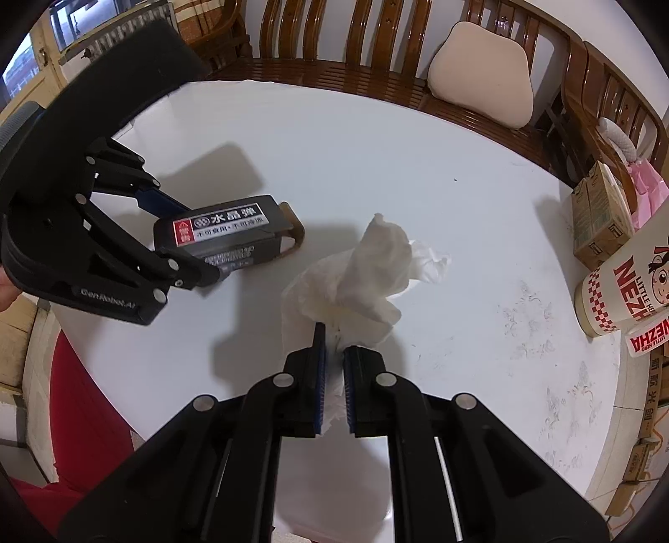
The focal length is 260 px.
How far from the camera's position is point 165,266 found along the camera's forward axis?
4.45 inches

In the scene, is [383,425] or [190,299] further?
[190,299]

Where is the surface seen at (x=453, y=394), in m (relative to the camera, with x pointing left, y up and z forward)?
(-0.083, -0.089, 0.152)

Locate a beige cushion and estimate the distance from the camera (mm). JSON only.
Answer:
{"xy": [481, 79], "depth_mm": 617}

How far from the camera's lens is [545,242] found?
0.21 m

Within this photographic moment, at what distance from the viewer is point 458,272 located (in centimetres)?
19.4

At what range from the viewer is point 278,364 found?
164 mm

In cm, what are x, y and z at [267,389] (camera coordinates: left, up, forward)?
(2.0, -3.6, 6.9)

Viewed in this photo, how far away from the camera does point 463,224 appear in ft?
0.71

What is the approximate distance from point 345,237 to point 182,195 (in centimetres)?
18.0

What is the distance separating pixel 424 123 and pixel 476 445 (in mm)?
348

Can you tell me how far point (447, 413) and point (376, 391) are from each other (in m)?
0.02

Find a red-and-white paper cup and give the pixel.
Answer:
[623,284]

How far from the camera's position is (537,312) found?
176mm

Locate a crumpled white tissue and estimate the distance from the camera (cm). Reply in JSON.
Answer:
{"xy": [368, 276], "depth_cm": 10.7}

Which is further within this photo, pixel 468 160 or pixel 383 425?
pixel 468 160

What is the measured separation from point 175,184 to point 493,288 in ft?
1.10

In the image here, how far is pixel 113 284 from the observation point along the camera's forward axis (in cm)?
7.6

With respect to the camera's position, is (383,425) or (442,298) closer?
(383,425)

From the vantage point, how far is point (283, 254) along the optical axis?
0.20m
